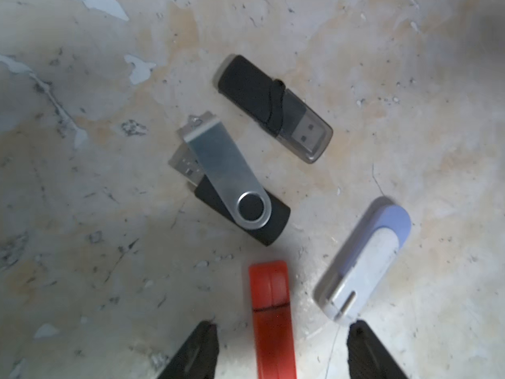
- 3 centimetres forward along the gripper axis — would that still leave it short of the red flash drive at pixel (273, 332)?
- nope
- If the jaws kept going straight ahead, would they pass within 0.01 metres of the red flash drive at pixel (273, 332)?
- nope
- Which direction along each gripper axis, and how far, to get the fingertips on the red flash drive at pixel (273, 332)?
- 0.6 centimetres left, then 2.0 centimetres down, then 1.5 centimetres forward
